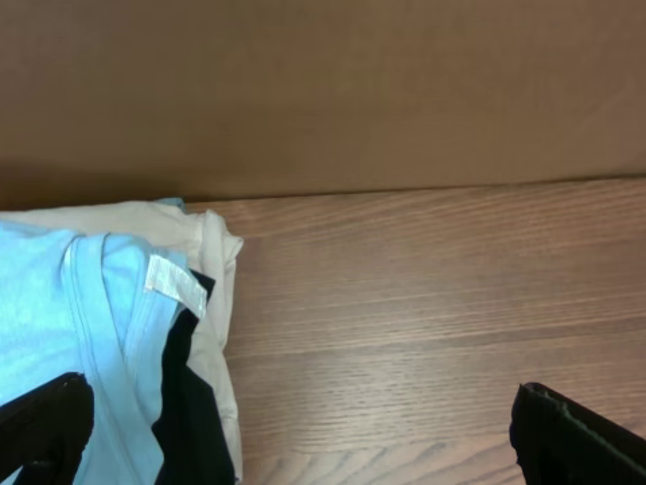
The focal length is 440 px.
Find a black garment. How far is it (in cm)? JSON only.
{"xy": [189, 430], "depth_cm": 28.6}
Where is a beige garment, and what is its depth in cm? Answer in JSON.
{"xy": [194, 235], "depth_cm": 38.4}
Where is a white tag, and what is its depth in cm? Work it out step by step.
Position in the image: (171, 280)
Endpoints: (149, 270), (205, 301)
Apparent span = sqrt((205 - 149)^2 + (301 - 270)^2) = 64 px
Actual span ≈ 4.4 cm
Depth = focal length * actual span / apparent span = 440 * 4.4 / 64 = 30.3 cm
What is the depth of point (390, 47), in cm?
27.4
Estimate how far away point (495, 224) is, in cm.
47.9
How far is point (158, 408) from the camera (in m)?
0.242
